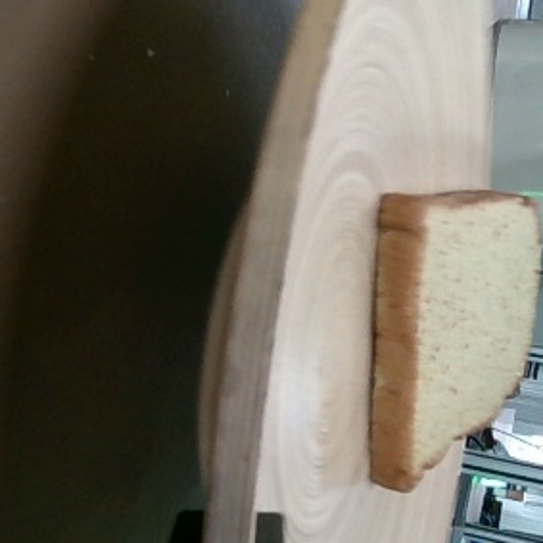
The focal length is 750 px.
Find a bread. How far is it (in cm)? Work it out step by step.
Position in the image: (455, 252)
Edges: (451, 442), (460, 192)
Apparent span = sqrt((460 - 451)**2 + (442 - 192)**2) = 250 px
True span ~ 9.2 cm
Distance from the camera = focal length * true span / apparent span = 750 * 9.2 / 250 = 27.6 cm
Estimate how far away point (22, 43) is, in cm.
13.3
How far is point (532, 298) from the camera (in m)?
0.313
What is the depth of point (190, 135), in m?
0.200
